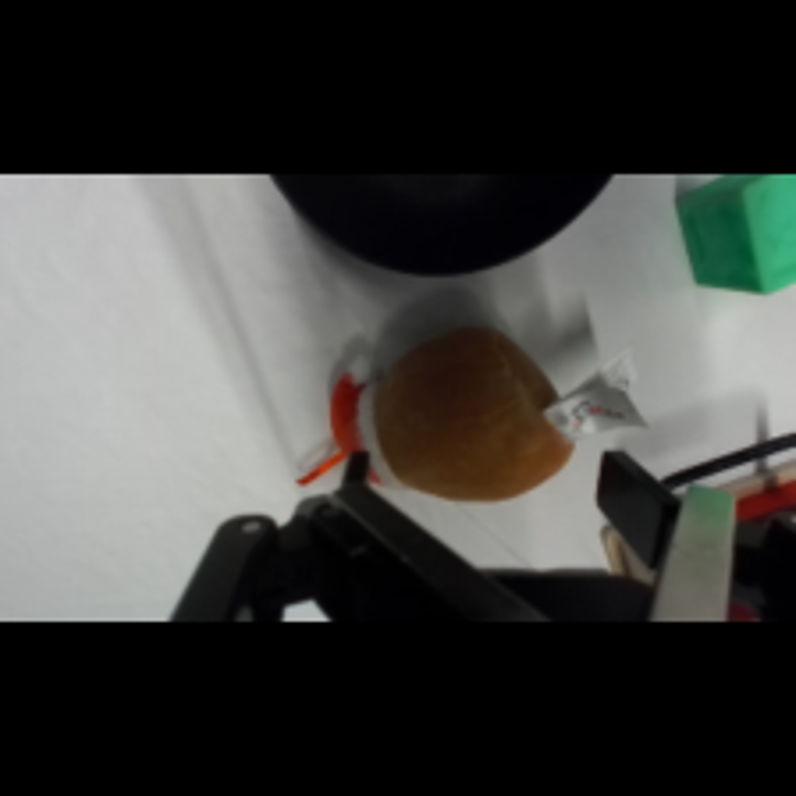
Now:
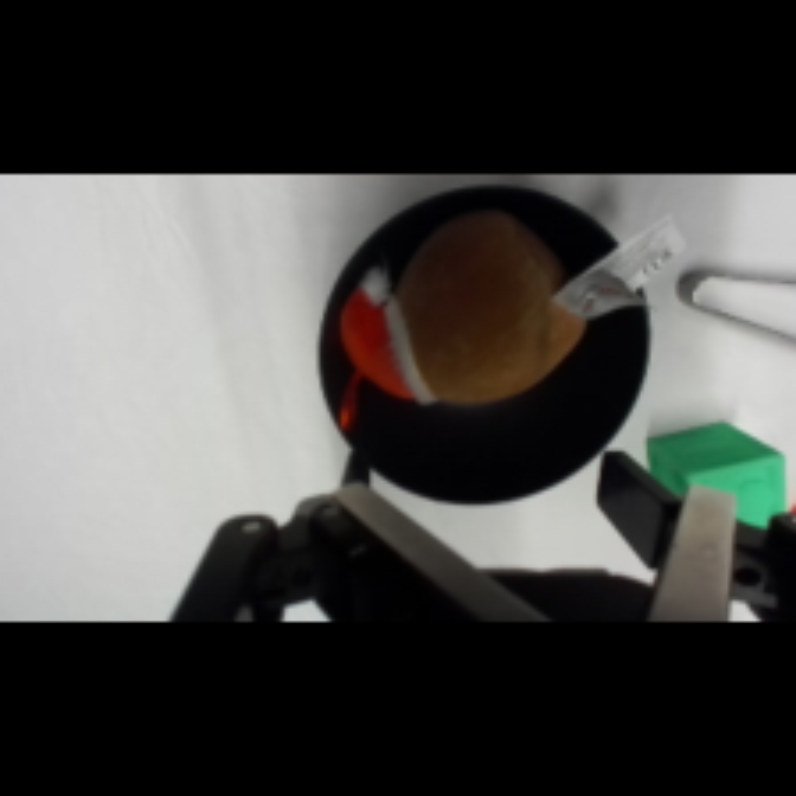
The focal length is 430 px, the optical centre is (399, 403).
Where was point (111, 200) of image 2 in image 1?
out of view
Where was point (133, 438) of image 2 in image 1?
[61, 316]
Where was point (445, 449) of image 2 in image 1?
[431, 235]
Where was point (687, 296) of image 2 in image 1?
out of view
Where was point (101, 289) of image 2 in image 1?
out of view
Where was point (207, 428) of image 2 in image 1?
[145, 284]
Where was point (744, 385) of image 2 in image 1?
out of view
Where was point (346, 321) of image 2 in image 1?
moved
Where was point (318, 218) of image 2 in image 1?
out of view
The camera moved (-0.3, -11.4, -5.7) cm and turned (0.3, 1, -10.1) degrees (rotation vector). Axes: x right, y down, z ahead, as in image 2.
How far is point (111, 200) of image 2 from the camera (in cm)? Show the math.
Match in image 1: out of view, so can't triangulate
Depth ~ 26.3 cm
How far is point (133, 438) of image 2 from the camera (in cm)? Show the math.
Match in image 1: (61, 316)
Lens distortion: small
Corrected for the turn = (61, 316) rotated by (-0.3, -1, 10.1) degrees = (70, 258)
Shift in y = 258 - 438 = -180 px
Pixels from centre = 258 - 403 = -145 px
Depth = (focal length * move down - pixels from centre * move ahead) / shift = (430 * (-11.4) - (-145) * (-5.7)) / (-180) = (-4902 - 826.5) / (-180) = -5728.5 / (-180) = 31.8 cm
